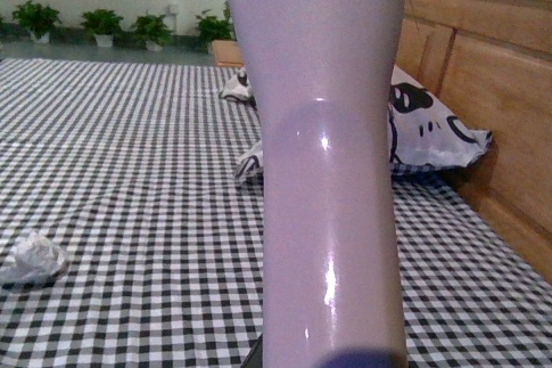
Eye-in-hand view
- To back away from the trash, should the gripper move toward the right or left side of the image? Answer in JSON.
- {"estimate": "right"}
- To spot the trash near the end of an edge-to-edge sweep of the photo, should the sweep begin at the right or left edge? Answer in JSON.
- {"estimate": "right"}
